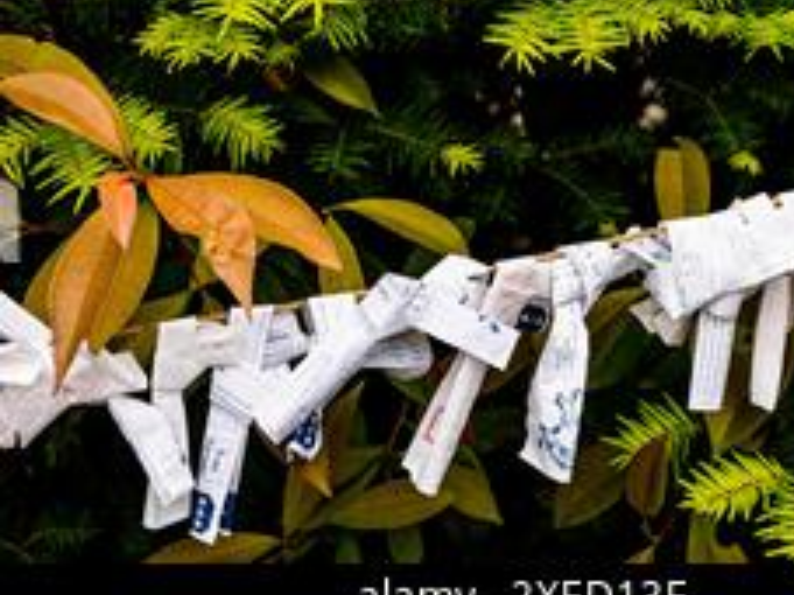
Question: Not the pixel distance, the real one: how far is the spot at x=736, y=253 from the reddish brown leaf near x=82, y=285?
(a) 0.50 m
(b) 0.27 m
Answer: (b)

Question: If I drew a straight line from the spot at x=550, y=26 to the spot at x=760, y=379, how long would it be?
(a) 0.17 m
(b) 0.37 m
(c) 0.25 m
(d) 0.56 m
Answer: (a)

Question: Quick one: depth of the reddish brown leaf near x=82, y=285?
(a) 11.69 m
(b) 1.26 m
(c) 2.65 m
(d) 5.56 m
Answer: (b)

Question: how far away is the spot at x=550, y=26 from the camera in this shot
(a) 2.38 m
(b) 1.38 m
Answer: (b)

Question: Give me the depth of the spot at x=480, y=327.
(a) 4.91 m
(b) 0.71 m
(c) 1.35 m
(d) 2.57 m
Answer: (c)

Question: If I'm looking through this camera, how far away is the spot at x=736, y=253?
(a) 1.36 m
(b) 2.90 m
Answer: (a)

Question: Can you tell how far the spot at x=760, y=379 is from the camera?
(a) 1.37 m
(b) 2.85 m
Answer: (a)

